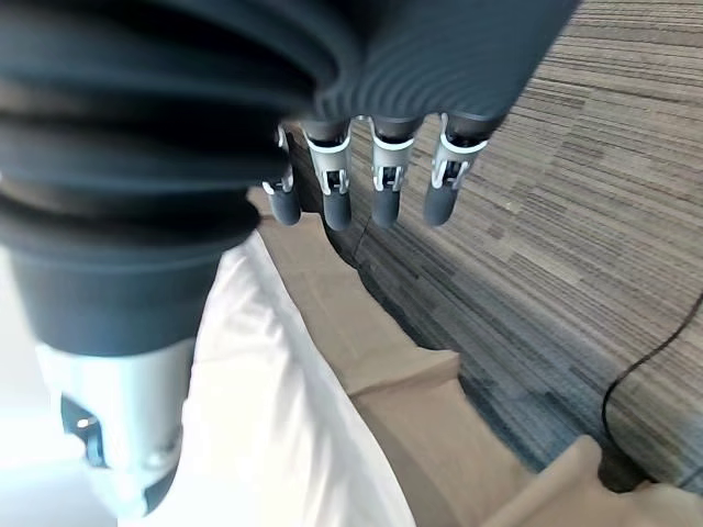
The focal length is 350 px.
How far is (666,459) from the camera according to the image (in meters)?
0.501

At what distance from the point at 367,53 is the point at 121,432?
0.090 meters

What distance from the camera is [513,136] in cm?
72.4

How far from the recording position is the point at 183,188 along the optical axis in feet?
0.180

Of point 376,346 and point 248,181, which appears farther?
point 376,346

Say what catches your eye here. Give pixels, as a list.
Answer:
- beige bed skirt (372,373)

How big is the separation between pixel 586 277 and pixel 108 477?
718 mm

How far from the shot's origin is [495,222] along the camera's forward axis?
748 mm

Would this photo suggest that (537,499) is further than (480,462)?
No

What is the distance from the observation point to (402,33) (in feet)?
0.202

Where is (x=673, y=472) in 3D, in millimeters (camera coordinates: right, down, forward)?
(491, 278, 493)

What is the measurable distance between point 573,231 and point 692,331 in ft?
0.738

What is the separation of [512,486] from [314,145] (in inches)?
18.65

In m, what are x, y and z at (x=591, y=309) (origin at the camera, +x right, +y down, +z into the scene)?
(0.438, 0.047, 0.595)

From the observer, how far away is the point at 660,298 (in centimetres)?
51.9

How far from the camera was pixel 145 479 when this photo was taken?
0.263 feet

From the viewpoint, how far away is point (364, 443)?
36.0cm

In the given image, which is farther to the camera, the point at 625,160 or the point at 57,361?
the point at 625,160
